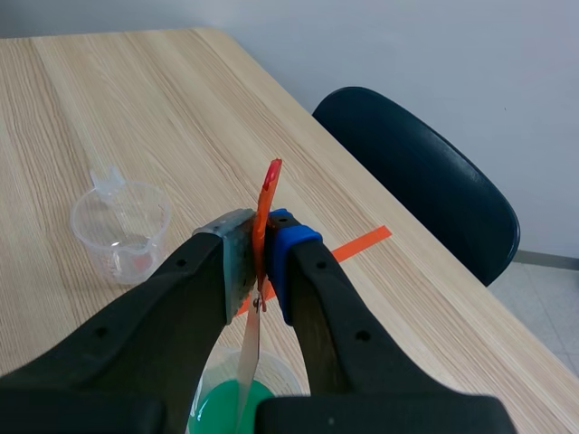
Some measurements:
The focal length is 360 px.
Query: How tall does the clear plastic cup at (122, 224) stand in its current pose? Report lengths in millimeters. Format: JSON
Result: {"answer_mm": 86}
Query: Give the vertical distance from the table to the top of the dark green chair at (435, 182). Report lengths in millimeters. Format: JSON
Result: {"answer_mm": 70}
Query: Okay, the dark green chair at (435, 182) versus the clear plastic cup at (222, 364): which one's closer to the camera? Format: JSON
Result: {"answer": "clear plastic cup"}
